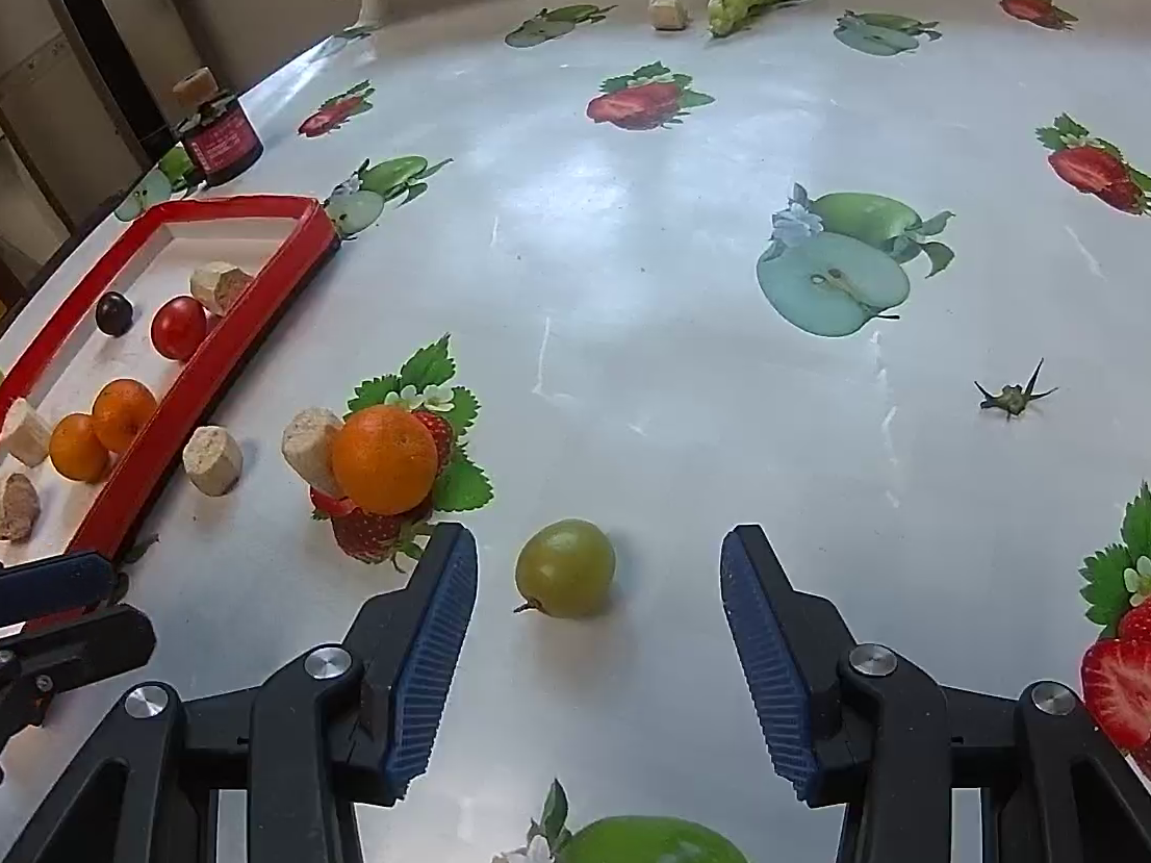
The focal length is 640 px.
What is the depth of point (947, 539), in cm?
16.2
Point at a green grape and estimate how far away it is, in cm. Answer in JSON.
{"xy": [564, 565], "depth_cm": 16.4}
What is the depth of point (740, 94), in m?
0.339
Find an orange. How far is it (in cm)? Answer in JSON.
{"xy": [382, 458], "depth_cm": 19.2}
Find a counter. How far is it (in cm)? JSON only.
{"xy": [683, 242], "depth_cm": 26.4}
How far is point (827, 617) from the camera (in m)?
0.087
